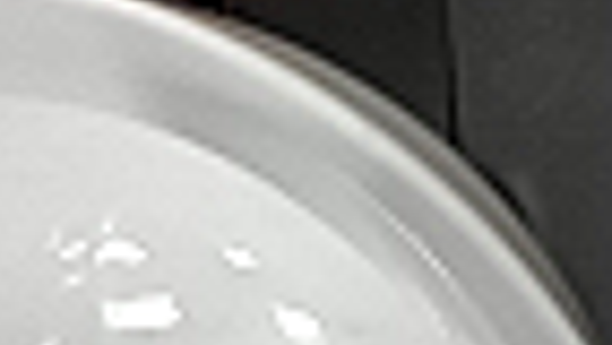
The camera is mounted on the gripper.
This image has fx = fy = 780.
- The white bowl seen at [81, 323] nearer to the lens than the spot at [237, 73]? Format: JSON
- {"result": false}
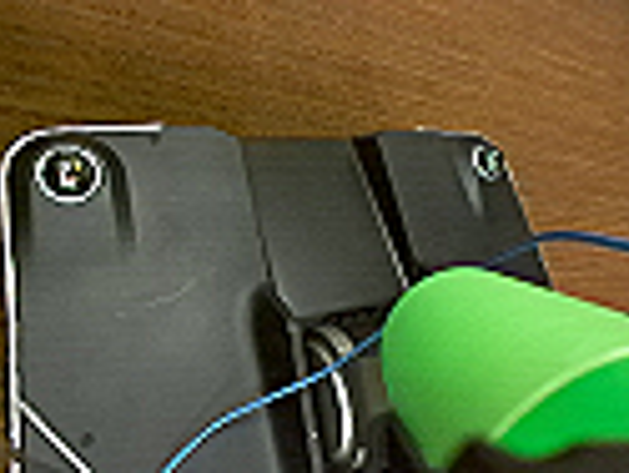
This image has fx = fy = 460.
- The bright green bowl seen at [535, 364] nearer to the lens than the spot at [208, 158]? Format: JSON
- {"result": true}
